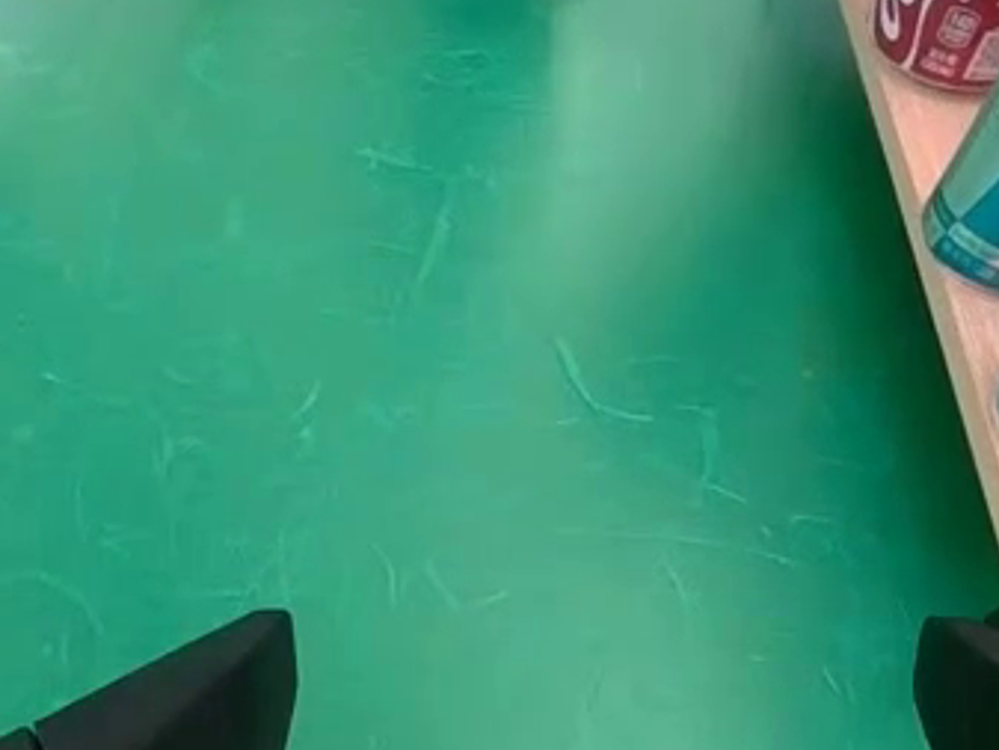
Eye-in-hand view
Distance from the fingertips to the red can: 35.7 cm.
